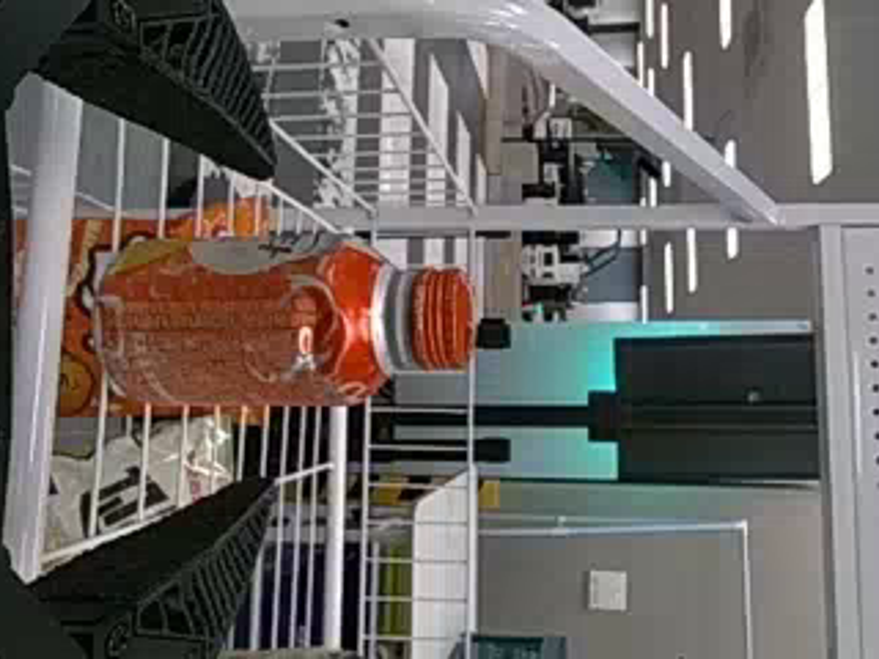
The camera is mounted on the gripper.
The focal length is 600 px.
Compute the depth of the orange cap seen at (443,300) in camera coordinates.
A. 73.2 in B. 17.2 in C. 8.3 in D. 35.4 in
C. 8.3 in
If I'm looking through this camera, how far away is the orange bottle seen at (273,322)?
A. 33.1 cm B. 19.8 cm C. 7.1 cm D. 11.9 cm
B. 19.8 cm
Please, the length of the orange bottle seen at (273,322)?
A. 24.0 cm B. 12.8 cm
B. 12.8 cm
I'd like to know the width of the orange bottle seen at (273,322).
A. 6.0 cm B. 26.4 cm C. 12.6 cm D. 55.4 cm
A. 6.0 cm
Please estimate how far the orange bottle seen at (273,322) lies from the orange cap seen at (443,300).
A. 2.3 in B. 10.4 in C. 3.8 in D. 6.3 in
A. 2.3 in
